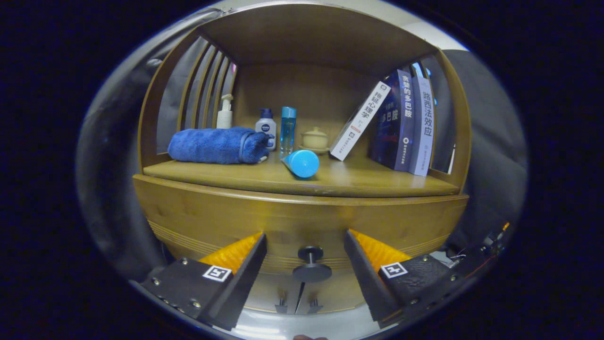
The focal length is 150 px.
### In this image, is the blue tube @ column 301, row 163 over 300 mm away from the camera? Reply YES or NO.
NO

### Give me the range from the camera to the white pump bottle @ column 224, row 112. I need it in millimeters.
approx. 361 mm

### Judge whether the wooden countertop @ column 358, row 182 lies more than 330 mm away from the camera. Reply YES or NO.
NO

### From where this photo was taken, how far away is the surface at column 280, row 62, in millimeters?
approx. 397 mm

### Let me know the depth of the tall blue bottle @ column 287, row 128. I need it in millimeters.
approx. 400 mm

### Assess if the surface at column 435, row 156 is at a larger distance from the camera than the rolled blue towel @ column 216, row 145. Reply YES or NO.
YES

### Tell me the distance from the viewpoint to the dark cap @ column 266, row 113. I need it in millimeters.
approx. 397 mm

